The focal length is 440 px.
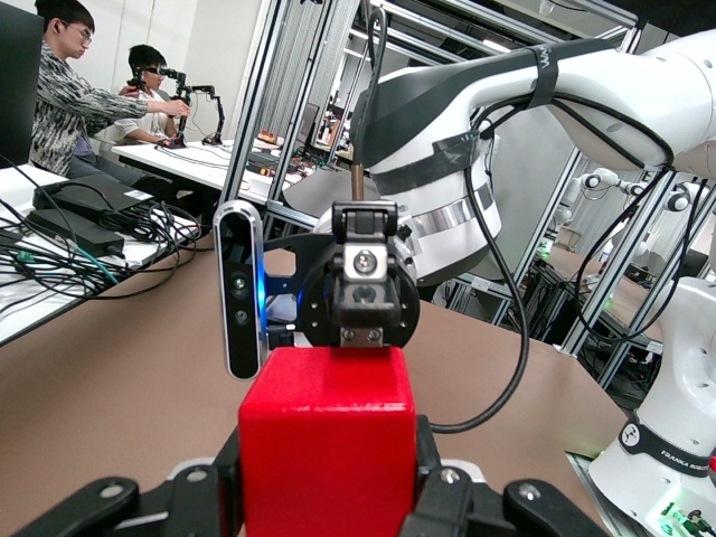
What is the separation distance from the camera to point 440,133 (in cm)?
35.4

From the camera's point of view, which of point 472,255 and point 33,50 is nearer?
point 472,255

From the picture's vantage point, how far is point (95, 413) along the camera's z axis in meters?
0.539

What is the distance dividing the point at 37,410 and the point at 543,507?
1.993 ft

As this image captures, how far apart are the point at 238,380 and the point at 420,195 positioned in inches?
18.85

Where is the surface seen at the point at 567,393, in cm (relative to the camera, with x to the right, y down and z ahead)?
(54.0, 31.3, 112.7)

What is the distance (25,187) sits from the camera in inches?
41.11

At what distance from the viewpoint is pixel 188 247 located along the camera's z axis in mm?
1128

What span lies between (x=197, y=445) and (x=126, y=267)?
0.529 m

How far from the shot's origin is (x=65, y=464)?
462 millimetres

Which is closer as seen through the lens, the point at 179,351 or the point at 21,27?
the point at 179,351

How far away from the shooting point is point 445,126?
0.354 m

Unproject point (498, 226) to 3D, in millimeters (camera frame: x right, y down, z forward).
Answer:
(121, -42, 383)

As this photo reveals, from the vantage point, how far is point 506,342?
52.27 inches

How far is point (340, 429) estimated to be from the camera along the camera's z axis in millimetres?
115

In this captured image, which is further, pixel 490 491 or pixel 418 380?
pixel 418 380

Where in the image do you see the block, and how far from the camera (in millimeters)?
(329, 443), 116 millimeters

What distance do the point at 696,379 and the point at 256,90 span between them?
1.202m
